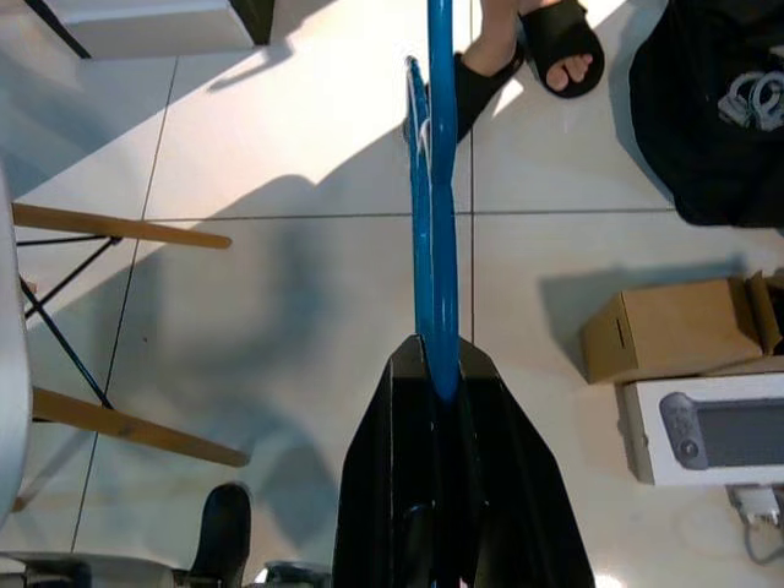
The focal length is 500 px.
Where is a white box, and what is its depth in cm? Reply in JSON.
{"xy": [719, 435], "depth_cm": 57.1}
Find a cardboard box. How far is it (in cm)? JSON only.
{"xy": [684, 330], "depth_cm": 48.6}
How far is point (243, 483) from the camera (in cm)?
69.0
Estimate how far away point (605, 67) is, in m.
0.812
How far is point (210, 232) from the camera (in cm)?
82.7
